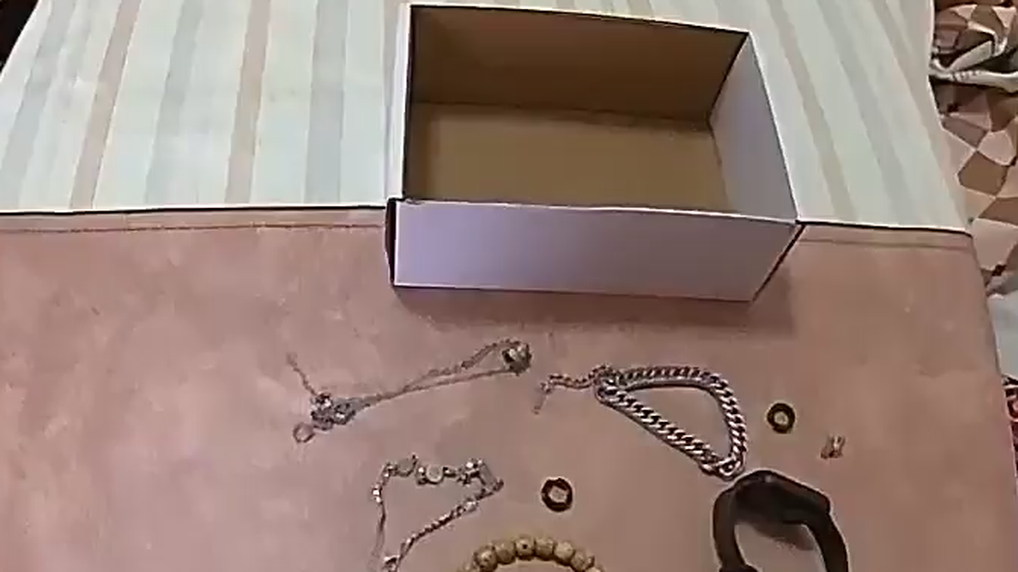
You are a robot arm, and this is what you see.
Quick check: the cardboard box near (562, 150) wider than 43 cm? Reply YES or NO. -> NO
Tell me how far into the scene the cardboard box near (562, 150) sits, measured from the camera. [centimeters] -> 47.4
